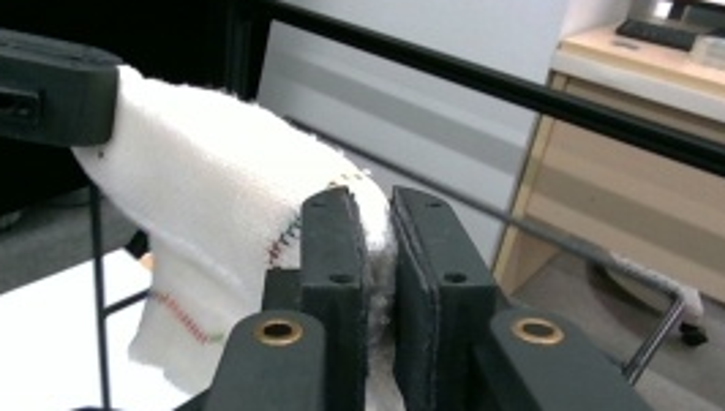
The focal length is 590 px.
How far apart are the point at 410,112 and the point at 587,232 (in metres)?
0.524

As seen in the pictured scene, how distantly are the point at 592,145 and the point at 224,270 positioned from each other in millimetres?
1308

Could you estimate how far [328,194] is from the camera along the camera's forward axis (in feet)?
0.374

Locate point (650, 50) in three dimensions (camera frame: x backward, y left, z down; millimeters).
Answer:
(-1281, -600, -327)

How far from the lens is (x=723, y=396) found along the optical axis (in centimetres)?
148.9

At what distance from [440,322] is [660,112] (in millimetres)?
1275

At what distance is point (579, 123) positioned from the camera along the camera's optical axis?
986mm

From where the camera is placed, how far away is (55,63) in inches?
6.00

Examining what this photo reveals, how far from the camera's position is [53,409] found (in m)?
0.426

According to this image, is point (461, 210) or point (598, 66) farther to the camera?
point (461, 210)

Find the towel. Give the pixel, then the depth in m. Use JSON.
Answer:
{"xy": [211, 181], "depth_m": 0.154}

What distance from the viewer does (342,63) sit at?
5.464 feet

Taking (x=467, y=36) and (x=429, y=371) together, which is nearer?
(x=429, y=371)

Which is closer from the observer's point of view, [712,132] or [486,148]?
[712,132]

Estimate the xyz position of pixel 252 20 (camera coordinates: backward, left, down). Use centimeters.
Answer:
(-143.3, 27.2, -45.6)

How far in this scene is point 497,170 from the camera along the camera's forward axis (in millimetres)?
1463

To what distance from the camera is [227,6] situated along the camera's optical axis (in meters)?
1.383

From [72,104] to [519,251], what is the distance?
1531 millimetres
